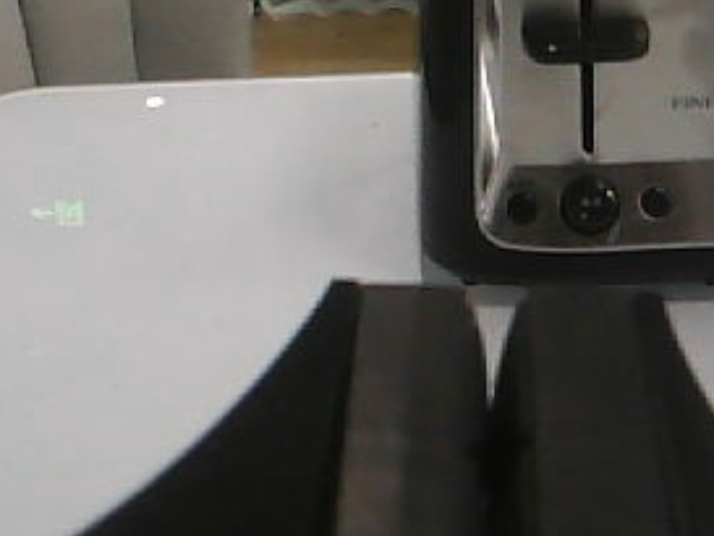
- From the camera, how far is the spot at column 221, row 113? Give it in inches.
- Around 34.5 in.
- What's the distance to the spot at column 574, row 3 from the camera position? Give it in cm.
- Around 53.4 cm.
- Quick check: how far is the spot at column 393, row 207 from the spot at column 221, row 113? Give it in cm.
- Around 21.8 cm.
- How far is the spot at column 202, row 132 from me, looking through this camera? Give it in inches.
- Around 33.3 in.
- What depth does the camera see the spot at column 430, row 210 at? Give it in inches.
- Around 23.1 in.
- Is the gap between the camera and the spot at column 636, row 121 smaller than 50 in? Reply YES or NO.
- YES.
